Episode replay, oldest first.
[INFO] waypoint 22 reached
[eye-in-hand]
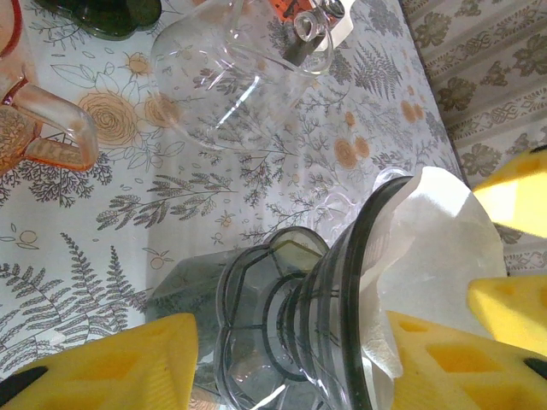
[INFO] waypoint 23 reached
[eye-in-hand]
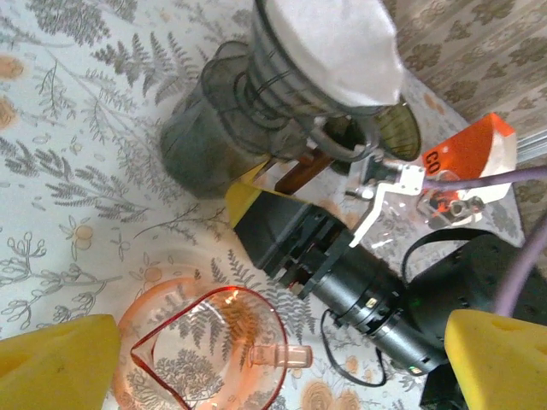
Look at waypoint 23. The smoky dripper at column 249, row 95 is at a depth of 8.8 inches.
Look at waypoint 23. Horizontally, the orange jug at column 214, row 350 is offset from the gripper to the left.
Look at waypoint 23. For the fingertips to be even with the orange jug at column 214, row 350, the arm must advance 4.7 inches.
